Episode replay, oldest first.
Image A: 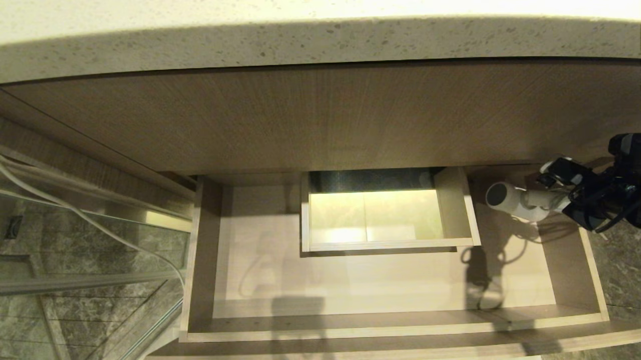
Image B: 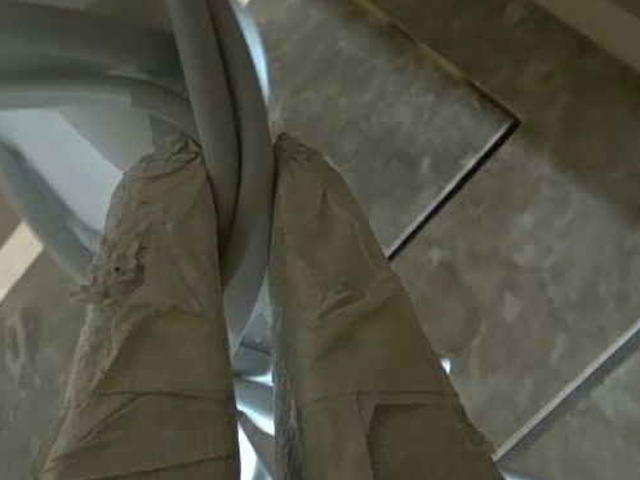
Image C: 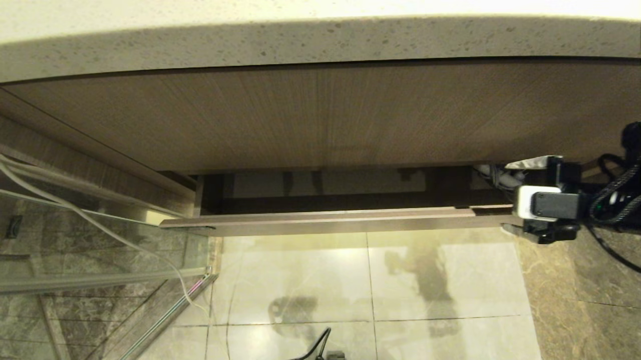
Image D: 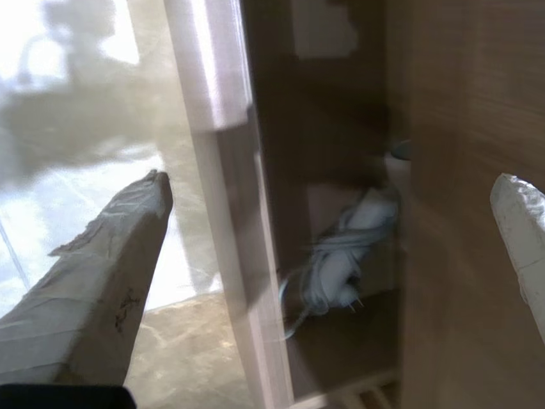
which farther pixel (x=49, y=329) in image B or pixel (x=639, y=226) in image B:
pixel (x=49, y=329) in image B
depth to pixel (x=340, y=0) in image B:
15 inches
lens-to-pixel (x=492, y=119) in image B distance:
14 inches
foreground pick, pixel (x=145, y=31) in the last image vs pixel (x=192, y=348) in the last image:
pixel (x=145, y=31) in the last image
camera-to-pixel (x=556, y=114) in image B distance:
13 inches
